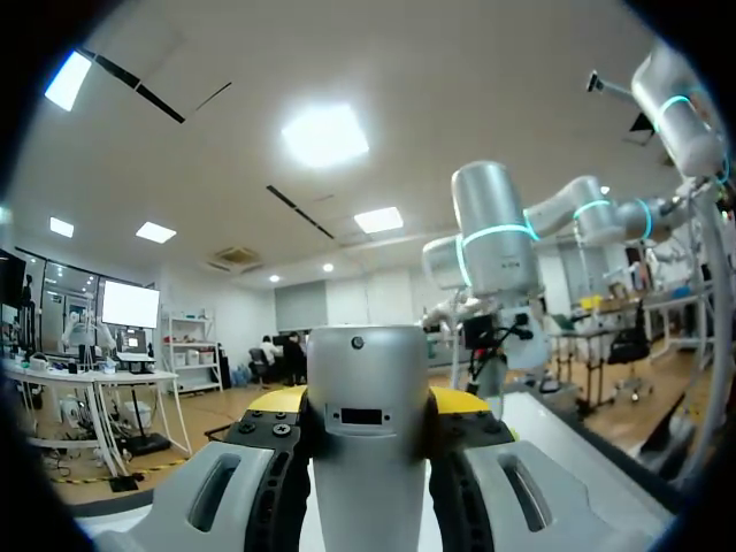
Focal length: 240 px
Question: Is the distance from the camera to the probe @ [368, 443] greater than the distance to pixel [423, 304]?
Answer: No

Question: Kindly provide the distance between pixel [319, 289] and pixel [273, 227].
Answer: The estimated distance from pixel [273, 227] to pixel [319, 289] is 2.39 metres.

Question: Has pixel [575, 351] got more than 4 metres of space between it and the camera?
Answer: No

